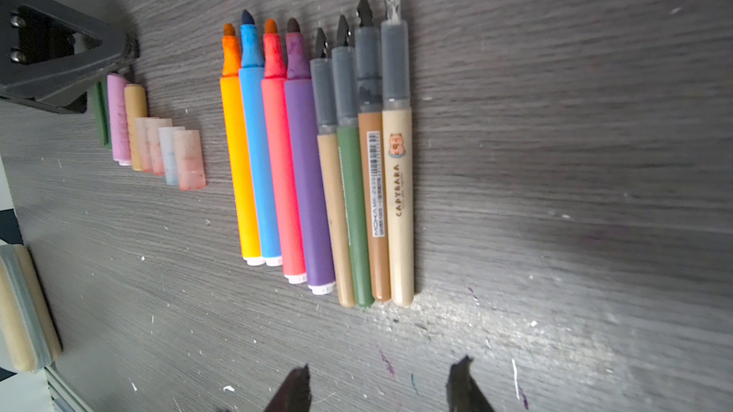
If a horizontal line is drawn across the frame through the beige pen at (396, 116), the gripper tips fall below it.
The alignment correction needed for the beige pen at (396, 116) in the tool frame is 0.7 centimetres to the right and 5.2 centimetres up.
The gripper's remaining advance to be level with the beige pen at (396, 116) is 6.8 centimetres.
